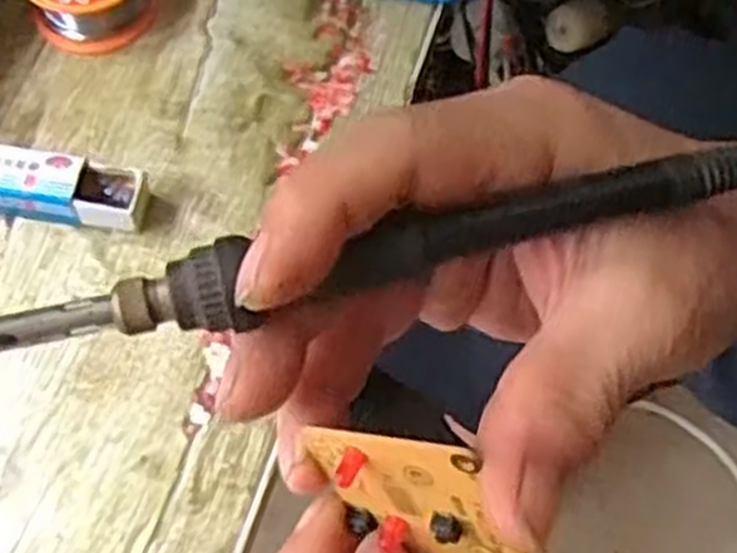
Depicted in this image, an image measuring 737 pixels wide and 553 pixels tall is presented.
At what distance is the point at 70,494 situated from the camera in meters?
0.345

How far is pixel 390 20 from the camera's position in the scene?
43.5 cm

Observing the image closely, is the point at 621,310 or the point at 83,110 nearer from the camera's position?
the point at 621,310

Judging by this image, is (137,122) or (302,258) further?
(137,122)

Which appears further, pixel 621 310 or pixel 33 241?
pixel 33 241

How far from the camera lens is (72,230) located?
15.17 inches

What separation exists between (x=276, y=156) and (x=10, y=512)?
168mm

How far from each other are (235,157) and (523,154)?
200 millimetres

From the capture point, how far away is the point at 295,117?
1.350 feet

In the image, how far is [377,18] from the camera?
435mm

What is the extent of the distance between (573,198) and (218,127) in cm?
21.5

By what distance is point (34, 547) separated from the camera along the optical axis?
1.102ft

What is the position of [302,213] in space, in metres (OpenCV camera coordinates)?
(-0.013, -0.013, 0.201)

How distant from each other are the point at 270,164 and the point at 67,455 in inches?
5.41

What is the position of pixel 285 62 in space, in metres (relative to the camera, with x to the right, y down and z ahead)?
(-0.036, -0.092, 0.422)

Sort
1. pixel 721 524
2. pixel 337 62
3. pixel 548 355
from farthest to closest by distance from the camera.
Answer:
pixel 721 524
pixel 337 62
pixel 548 355

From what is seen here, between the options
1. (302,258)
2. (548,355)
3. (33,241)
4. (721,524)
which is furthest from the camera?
(721,524)

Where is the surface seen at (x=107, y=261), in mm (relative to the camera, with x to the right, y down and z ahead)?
(-101, -6, 381)

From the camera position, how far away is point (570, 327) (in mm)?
225

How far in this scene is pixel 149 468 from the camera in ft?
1.147

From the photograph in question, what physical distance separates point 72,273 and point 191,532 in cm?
10.9

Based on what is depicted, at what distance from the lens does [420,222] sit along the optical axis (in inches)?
8.77

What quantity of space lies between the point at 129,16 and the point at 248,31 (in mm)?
52
